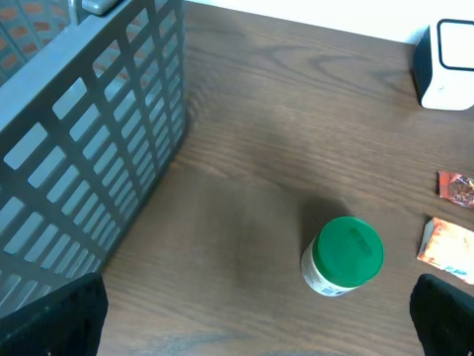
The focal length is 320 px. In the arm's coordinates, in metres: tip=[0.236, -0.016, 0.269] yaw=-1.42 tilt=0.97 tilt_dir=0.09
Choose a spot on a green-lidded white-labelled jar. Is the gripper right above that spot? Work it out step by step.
Green-lidded white-labelled jar: pixel (345, 253)
Going straight down, the gripper lands at: (230, 338)
Error right in the image ≈ 0.104 m
Error up in the image ≈ 0.070 m
Image right, in the arm's axes = (cos(yaw), sin(yaw)) = (cos(-1.42), sin(-1.42)) = (0.150, -0.989)
Image up, in the arm's axes = (-sin(yaw), cos(yaw)) = (0.989, 0.150)
Move = error right × image right + error up × image up = 0.104 × (0.150, -0.989) + 0.070 × (0.989, 0.150) = (0.085, -0.092) m
Target = tip + move = (0.236, -0.016) + (0.085, -0.092) = (0.321, -0.108) m
Length of the move = √(0.085² + (-0.092)²) = 0.125 m
Lined up (within 0.02 m)? 0.125 ≥ 0.02, so no
